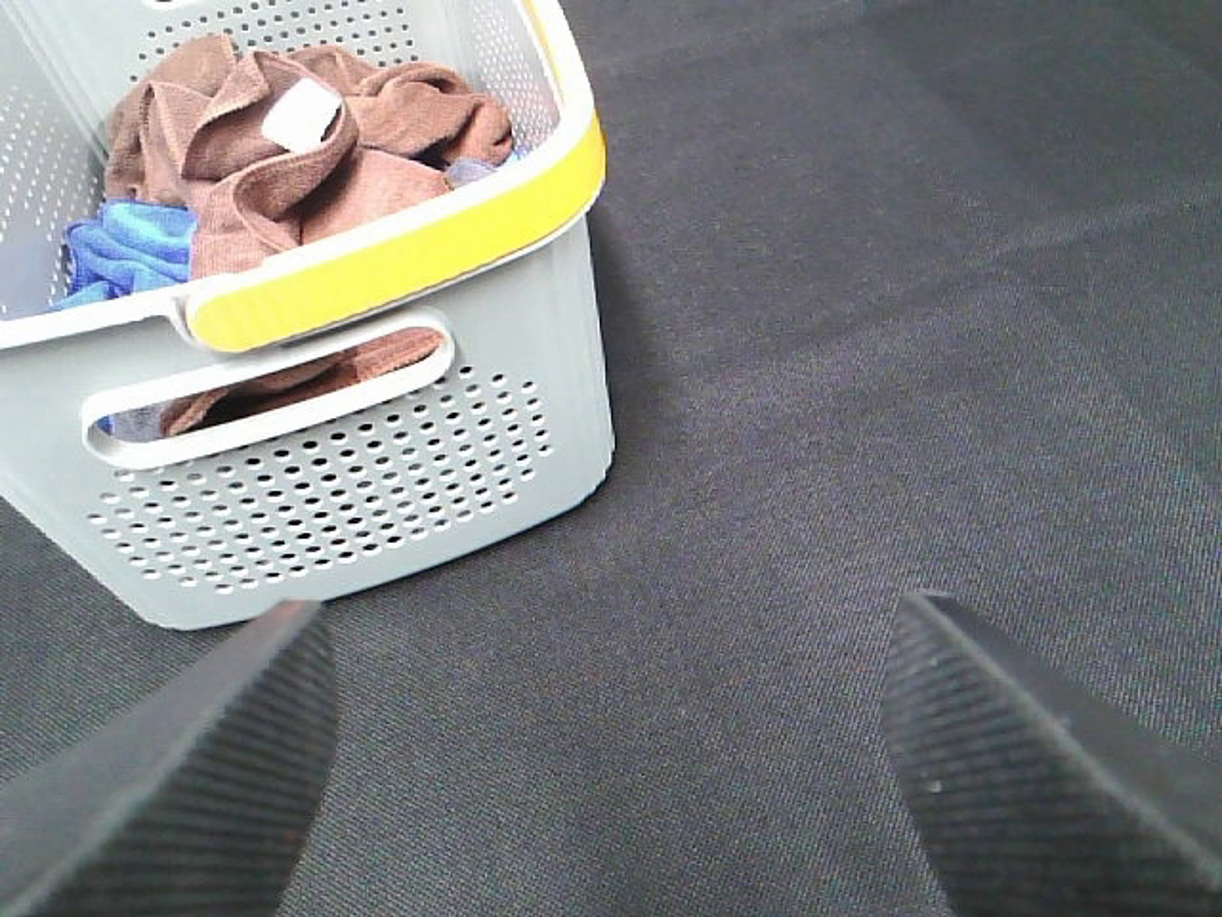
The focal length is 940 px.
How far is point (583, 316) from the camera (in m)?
0.366
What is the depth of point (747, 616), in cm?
39.8
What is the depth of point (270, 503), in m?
0.362
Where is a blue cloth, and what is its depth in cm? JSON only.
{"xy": [125, 251], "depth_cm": 47.5}
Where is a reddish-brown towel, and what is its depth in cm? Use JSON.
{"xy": [285, 144], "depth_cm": 45.1}
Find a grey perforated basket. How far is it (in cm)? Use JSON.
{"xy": [363, 476], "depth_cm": 36.7}
